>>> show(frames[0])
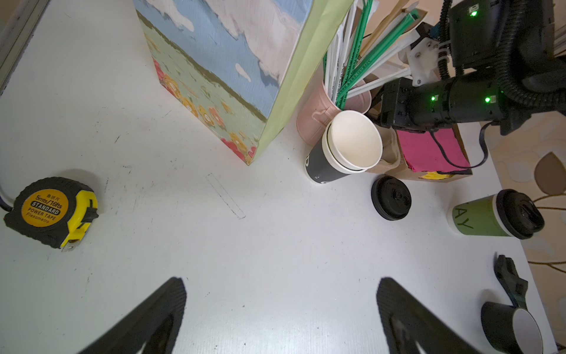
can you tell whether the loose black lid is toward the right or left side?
right
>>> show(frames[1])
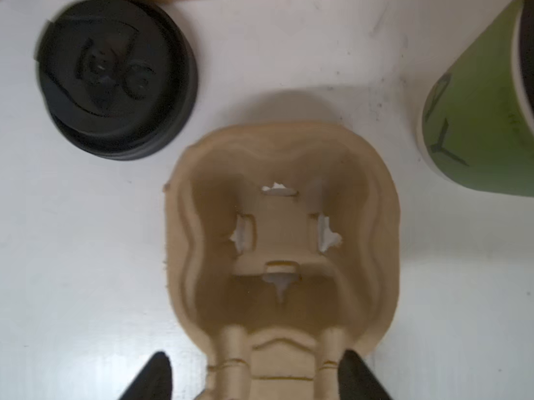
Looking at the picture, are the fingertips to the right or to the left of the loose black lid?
right
